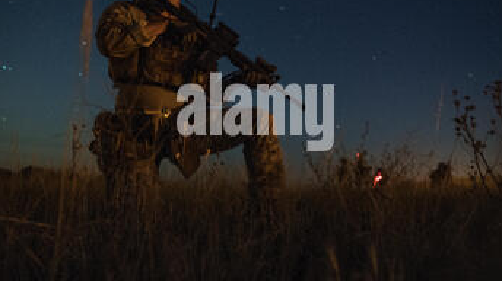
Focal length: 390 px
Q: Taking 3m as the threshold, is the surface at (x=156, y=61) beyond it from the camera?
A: no
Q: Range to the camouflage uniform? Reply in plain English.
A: The camouflage uniform lies at roughly 1.56m from the camera.
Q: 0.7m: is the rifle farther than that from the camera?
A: yes
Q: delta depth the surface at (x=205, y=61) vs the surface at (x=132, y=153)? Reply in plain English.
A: The difference in camera distance, the surface at (x=205, y=61) minus the surface at (x=132, y=153), is 0.25m.
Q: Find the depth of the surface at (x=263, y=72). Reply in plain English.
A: From the lens, the surface at (x=263, y=72) is about 1.81m away.
